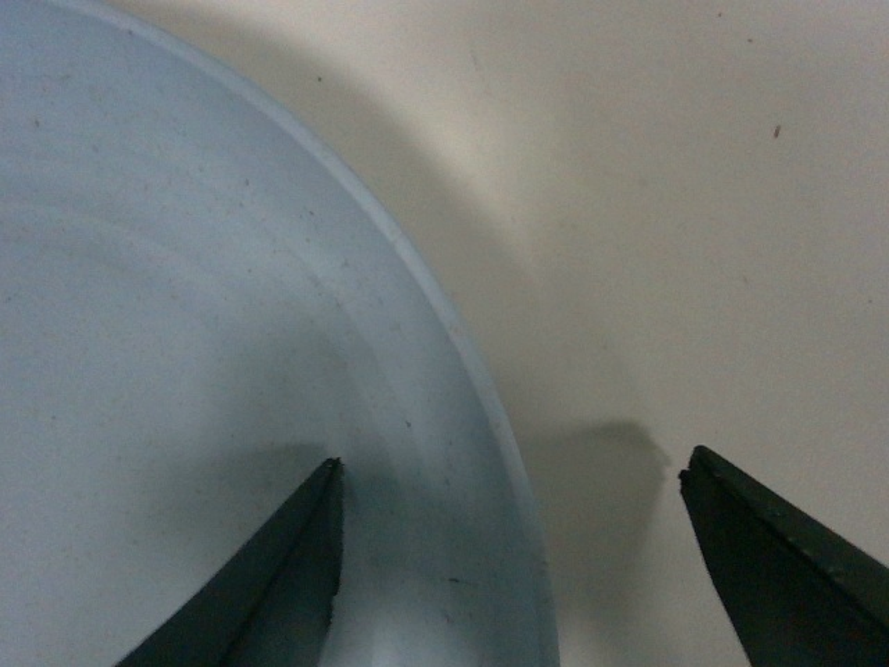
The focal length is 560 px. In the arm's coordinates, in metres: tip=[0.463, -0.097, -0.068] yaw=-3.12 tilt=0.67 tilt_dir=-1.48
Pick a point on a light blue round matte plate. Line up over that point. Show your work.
Light blue round matte plate: at (224, 323)
Going straight down, the gripper lands at: (488, 464)
Gap right in the image ≈ -0.049 m
Gap up in the image ≈ 0.024 m
Image right, in the arm's axes = (cos(yaw), sin(yaw)) = (cos(-3.12), sin(-3.12)) = (-1.000, -0.022)
Image up, in the arm's axes = (-sin(yaw), cos(yaw)) = (0.022, -1.000)
Move = gap right * image right + gap up * image up = -0.049 * (-1.000, -0.022) + 0.024 * (0.022, -1.000) = (0.050, -0.023) m
Goal = tip + move = (0.463, -0.097) + (0.050, -0.023) = (0.513, -0.120) m
Distance to move = sqrt(0.050^2 + (-0.023)^2) = 0.055 m
Already lined up (within 0.02 m)? 0.055 >= 0.02, so no
